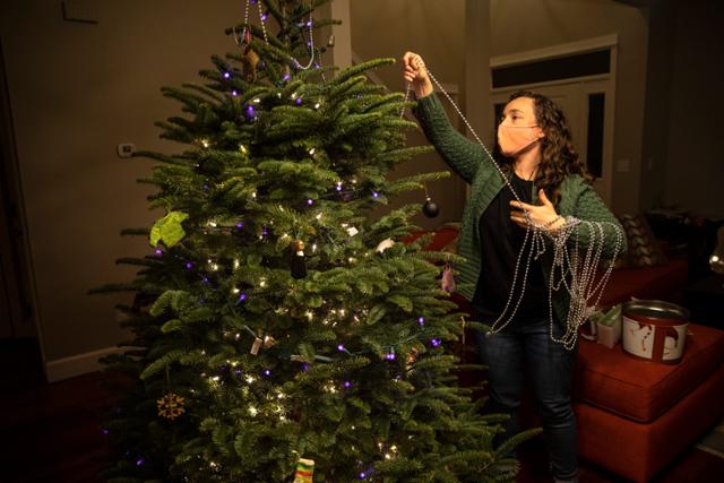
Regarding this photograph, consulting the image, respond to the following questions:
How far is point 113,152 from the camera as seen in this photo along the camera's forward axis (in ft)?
10.2

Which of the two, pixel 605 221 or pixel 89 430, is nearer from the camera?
pixel 605 221

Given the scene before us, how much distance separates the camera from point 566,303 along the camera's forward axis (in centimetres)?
161

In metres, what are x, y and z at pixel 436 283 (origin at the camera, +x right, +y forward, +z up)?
(0.20, 1.34, -0.11)

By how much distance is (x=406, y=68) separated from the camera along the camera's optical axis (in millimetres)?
1525

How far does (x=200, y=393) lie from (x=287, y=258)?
0.37m

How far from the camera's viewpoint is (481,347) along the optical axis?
5.65 ft

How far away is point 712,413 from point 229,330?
2.27 meters

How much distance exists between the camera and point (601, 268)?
3.53 meters

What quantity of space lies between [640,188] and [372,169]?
491 centimetres

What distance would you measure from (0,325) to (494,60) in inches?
231

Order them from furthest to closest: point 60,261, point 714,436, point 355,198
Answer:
point 60,261 > point 714,436 > point 355,198

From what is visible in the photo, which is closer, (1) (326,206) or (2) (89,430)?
(1) (326,206)

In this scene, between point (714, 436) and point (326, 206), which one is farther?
point (714, 436)

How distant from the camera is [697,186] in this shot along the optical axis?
532cm

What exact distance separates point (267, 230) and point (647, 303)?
5.99 ft

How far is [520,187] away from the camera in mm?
1584

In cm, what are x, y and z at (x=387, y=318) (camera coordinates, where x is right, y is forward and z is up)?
(6, 124, -19)

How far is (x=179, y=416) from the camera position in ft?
4.17

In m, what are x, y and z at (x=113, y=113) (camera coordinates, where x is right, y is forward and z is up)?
(-1.52, 3.08, 0.78)

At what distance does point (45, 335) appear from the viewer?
3.07 meters

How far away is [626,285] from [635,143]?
2.65 metres

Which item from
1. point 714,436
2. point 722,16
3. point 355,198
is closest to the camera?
point 355,198
